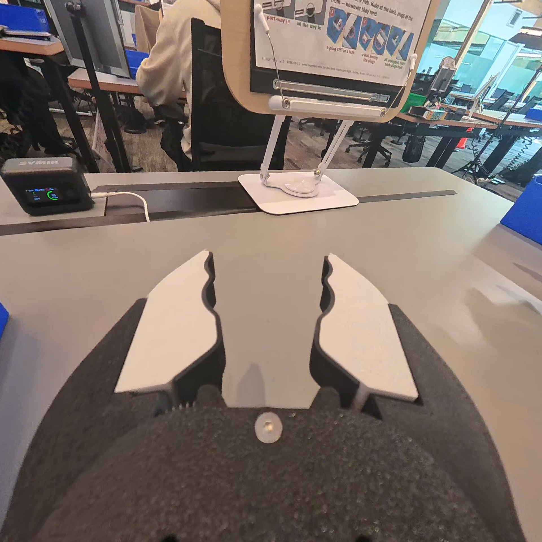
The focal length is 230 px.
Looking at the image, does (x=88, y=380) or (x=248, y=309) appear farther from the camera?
(x=248, y=309)

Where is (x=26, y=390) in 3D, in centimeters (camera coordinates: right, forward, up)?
(-18.1, 16.8, -8.8)

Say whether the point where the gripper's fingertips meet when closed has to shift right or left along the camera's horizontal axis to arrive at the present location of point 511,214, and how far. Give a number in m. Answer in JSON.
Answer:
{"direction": "right", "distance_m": 0.514}

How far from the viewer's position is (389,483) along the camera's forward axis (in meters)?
0.042

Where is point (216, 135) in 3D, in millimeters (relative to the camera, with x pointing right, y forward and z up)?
(-244, 1020, 609)

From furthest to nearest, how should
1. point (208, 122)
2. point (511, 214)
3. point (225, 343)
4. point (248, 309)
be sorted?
point (208, 122) → point (511, 214) → point (248, 309) → point (225, 343)

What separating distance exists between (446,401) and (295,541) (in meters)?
0.048

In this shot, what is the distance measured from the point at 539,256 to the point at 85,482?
0.657m

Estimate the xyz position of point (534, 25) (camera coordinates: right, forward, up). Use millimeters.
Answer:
(5701, 4919, 5316)

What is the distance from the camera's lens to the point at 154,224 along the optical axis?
0.333 meters

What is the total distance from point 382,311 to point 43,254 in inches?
13.95

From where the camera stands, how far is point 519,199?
468 mm

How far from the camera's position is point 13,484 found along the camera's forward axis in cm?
13.4

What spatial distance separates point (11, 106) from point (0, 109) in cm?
13.5

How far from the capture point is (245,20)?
257 mm

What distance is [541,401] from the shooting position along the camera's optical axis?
8.57 inches

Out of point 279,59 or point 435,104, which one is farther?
point 435,104

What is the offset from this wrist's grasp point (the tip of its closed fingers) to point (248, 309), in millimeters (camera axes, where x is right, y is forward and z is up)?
(-24, 104, -52)

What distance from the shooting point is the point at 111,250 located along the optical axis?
0.283 metres

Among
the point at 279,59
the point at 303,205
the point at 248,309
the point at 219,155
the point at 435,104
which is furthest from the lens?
the point at 435,104

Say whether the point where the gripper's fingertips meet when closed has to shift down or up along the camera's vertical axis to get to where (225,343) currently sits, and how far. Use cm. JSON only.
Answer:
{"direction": "down", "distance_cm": 7.8}

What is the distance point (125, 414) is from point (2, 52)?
1.728 meters

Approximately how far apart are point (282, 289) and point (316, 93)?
288 millimetres

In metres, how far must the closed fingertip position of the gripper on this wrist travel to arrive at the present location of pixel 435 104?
3.387

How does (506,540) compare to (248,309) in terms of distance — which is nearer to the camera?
(506,540)

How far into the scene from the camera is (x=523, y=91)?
2.015 metres

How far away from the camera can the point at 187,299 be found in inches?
3.50
